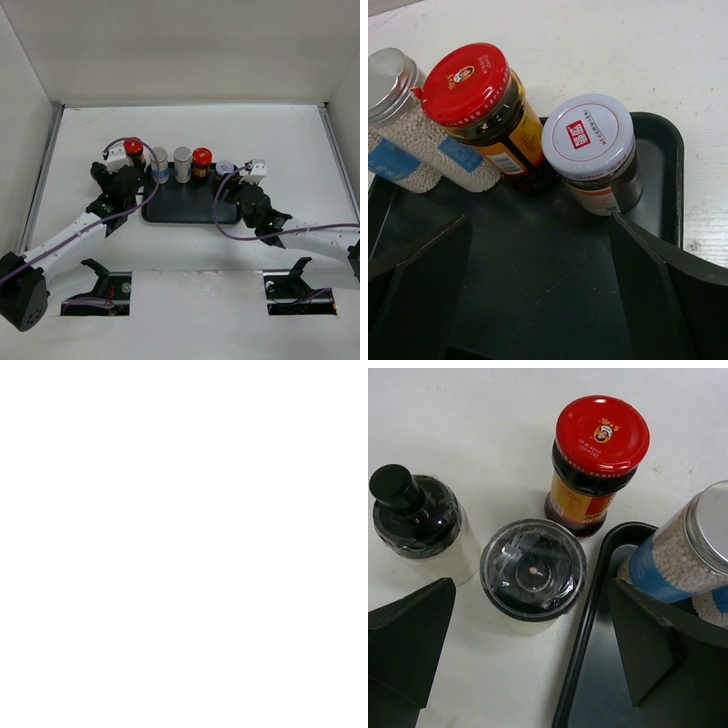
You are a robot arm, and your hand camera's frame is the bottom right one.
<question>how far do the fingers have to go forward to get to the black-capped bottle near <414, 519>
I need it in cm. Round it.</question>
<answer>5 cm.</answer>
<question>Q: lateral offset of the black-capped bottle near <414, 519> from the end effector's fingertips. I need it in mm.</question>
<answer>76 mm to the left.</answer>
